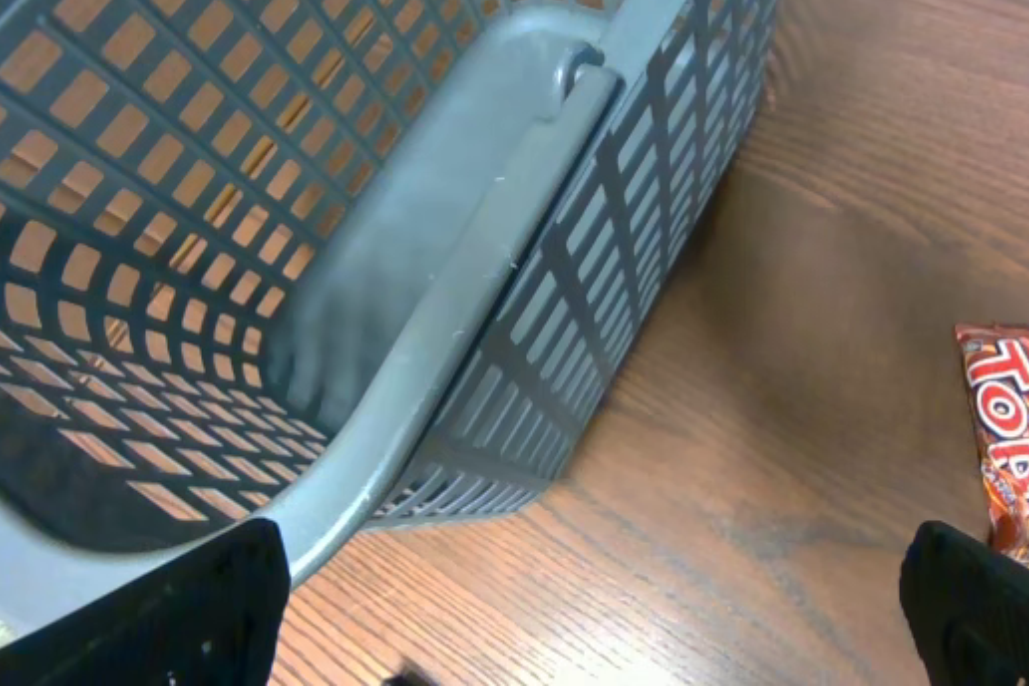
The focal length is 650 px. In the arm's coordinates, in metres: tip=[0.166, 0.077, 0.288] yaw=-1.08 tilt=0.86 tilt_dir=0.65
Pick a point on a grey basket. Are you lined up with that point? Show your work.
Grey basket: pixel (330, 184)
Where the gripper would land, going straight down: (681, 586)
Error right in the image ≈ -0.224 m
Error up in the image ≈ 0.252 m
Image right, in the arm's axes = (cos(yaw), sin(yaw)) = (cos(-1.08), sin(-1.08)) = (0.471, -0.882)
Image up, in the arm's axes = (-sin(yaw), cos(yaw)) = (0.882, 0.471)
Move = error right × image right + error up × image up = -0.224 × (0.471, -0.882) + 0.252 × (0.882, 0.471) = (0.117, 0.316) m
Goal = tip + move = (0.166, 0.077) + (0.117, 0.316) = (0.283, 0.393) m
Length of the move = √(0.117² + 0.316²) = 0.337 m
Lined up (within 0.02 m)? 0.337 ≥ 0.02, so no
